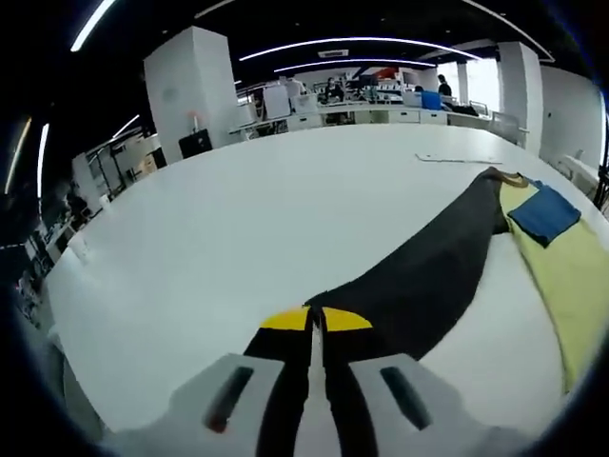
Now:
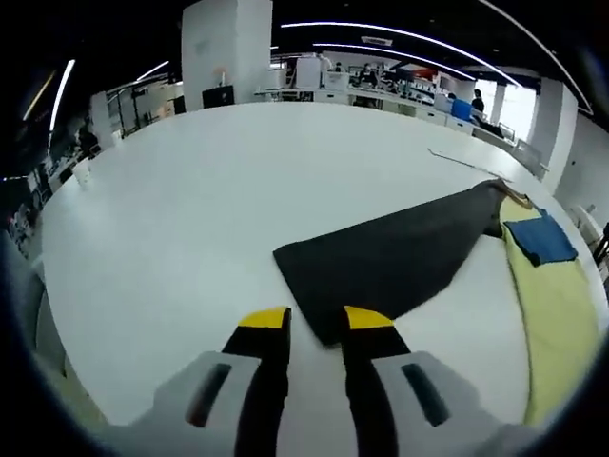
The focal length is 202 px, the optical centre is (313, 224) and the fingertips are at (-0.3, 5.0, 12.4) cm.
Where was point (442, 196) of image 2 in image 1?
[445, 207]
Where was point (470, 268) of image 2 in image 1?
[489, 275]
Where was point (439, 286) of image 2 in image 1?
[465, 303]
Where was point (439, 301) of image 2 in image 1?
[468, 317]
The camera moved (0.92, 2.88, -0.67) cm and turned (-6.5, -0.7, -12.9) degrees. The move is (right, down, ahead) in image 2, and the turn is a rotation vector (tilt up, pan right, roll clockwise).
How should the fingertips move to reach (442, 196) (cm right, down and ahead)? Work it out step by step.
In image 1: (445, 207)
Lens distortion: too large to triangulate
Depth by eye ≈ 25.6 cm
Right of the camera ≈ 19.4 cm
Down from the camera ≈ -4.2 cm
Offset = (right, down, depth) − fingertips = (19.4, -4.2, 25.6) − (-0.3, 5.0, 12.4) = (19.7, -9.2, 13.2) cm
Would closing now pinch that exact spot? no
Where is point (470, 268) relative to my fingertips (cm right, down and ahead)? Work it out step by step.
In image 1: (489, 275)
Lens distortion: too large to triangulate
Depth by eye ≈ 15.6 cm
Right of the camera ≈ 16.0 cm
Down from the camera ≈ 4.5 cm
Offset = (right, down, depth) − fingertips = (16.0, 4.5, 15.6) − (-0.3, 5.0, 12.4) = (16.3, -0.5, 3.2) cm
Would closing now pinch that exact spot? no
